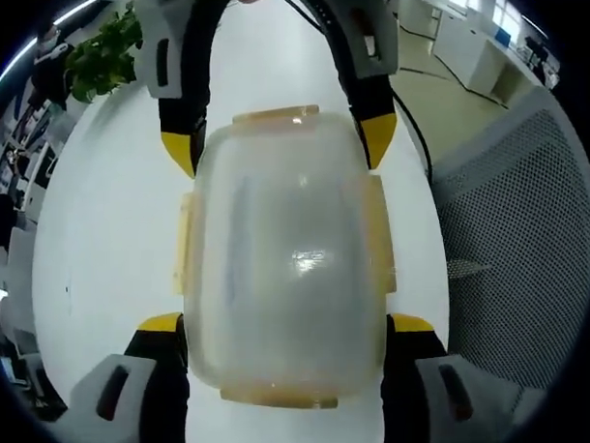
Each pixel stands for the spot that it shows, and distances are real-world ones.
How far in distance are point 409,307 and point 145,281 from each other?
0.896 ft

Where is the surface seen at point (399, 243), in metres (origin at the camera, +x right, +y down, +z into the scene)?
(0.094, 0.019, 0.166)

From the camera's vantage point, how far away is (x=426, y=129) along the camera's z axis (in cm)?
107.8

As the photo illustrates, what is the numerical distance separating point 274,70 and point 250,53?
11.1cm

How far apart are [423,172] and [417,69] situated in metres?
2.065

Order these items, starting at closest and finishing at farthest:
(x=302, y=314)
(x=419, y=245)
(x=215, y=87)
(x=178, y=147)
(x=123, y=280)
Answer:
1. (x=178, y=147)
2. (x=302, y=314)
3. (x=419, y=245)
4. (x=123, y=280)
5. (x=215, y=87)

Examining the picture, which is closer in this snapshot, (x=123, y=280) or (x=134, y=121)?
(x=123, y=280)

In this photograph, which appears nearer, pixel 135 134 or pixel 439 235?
pixel 439 235

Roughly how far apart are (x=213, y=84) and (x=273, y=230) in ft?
0.992

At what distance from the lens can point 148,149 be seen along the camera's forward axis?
0.250m

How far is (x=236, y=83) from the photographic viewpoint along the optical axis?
26.8cm

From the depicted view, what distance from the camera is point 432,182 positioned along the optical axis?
18.5 centimetres

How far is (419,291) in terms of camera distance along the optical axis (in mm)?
149

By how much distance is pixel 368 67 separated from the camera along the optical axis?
0.236 ft

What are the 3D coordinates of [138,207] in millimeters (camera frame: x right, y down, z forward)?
(-209, -19, 216)

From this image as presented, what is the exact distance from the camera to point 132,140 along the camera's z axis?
27.0cm

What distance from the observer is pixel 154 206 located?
0.211 meters

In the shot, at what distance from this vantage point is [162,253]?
19.0cm

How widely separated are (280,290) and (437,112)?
170.3 cm

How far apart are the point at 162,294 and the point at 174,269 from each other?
1.29 inches

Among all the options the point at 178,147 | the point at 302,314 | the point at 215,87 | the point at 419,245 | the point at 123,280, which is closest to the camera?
the point at 178,147

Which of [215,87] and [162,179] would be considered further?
[215,87]

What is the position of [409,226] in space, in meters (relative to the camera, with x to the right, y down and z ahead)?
(0.106, 0.005, 0.169)
